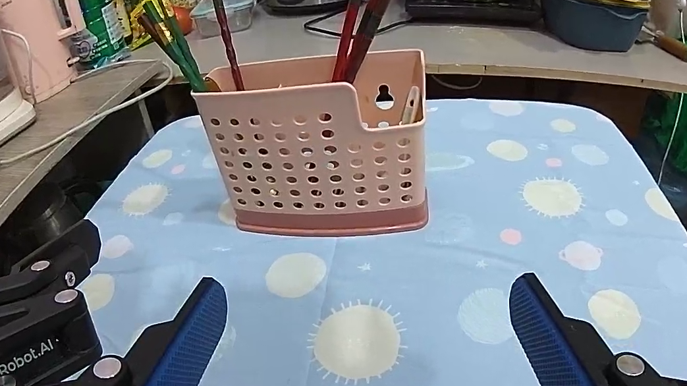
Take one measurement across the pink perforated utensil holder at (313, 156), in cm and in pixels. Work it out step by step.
Actual size ≈ 16.0 cm
Opposite edges: (307, 57), (322, 235)
Apparent size = √((322 - 307)² + (235 - 57)²) = 179 px
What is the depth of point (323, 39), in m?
0.731
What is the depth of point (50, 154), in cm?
41.7
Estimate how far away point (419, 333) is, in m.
0.278
